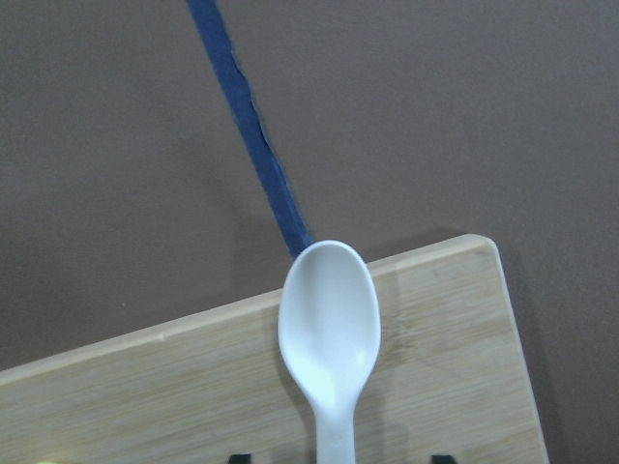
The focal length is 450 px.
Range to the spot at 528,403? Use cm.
16.0cm

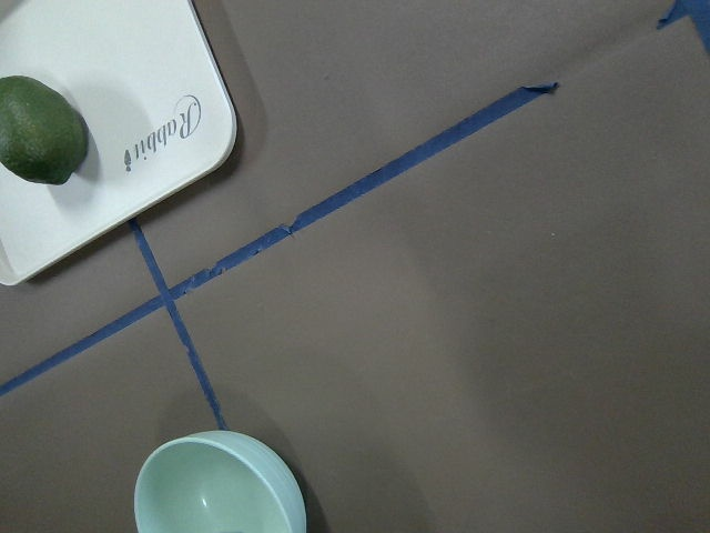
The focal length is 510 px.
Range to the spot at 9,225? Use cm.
47.3cm

